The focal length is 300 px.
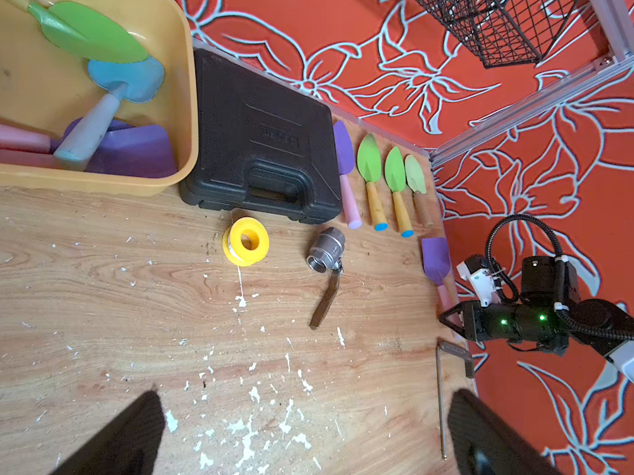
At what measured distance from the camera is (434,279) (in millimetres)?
681

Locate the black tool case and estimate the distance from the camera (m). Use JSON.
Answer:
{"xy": [260, 135], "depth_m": 0.394}

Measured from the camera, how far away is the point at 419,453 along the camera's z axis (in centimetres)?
51.1

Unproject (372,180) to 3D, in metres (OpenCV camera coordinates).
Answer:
(0.113, -0.111, 0.625)

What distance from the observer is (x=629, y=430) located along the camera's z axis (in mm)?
545

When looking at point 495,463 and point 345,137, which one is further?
point 345,137

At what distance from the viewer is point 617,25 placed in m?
0.510

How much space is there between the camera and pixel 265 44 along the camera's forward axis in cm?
50.0

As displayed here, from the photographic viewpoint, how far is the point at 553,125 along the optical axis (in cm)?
67.9

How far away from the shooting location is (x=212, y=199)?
1.158ft

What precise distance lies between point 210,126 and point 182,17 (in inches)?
5.30

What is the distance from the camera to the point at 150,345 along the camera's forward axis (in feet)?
1.017

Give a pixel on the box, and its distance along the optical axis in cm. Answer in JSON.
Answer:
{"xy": [12, 176], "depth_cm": 22.7}

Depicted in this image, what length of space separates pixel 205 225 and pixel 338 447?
0.341 meters

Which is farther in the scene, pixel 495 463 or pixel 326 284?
pixel 326 284

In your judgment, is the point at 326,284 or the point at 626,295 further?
the point at 626,295

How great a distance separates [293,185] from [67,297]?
0.940ft

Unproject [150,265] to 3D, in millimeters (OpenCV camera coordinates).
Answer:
(-190, 30, 330)

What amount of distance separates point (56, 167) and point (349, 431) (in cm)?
47.5
